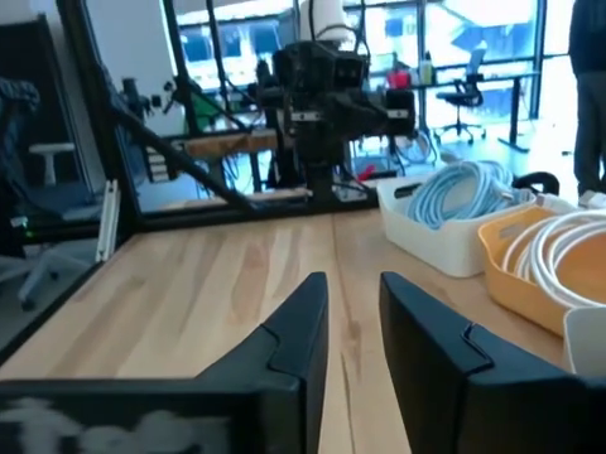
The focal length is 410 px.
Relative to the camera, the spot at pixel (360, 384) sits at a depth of 359 millimetres.
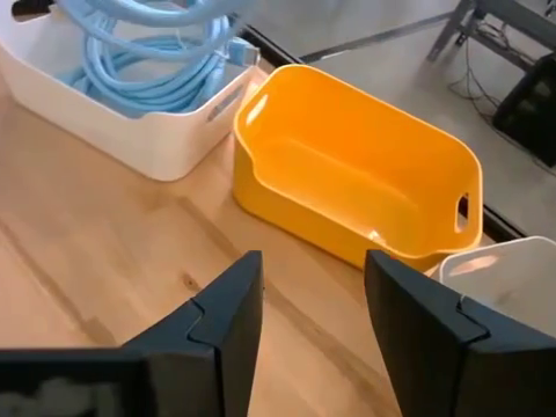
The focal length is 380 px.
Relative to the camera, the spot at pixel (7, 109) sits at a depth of 328 millimetres.
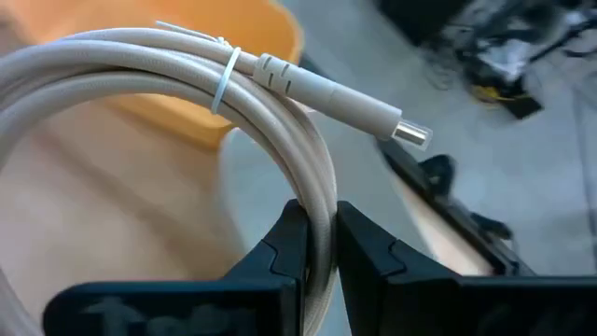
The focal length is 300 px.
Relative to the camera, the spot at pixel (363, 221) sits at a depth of 91 millimetres.
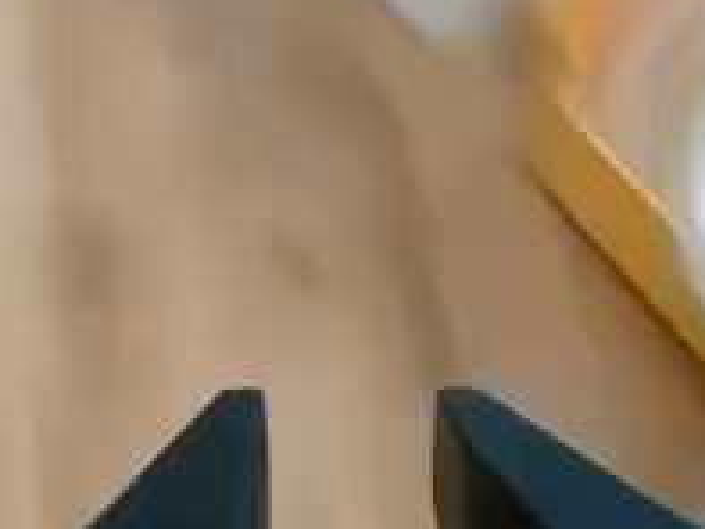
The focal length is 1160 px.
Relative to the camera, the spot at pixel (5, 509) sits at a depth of 328 millimetres.
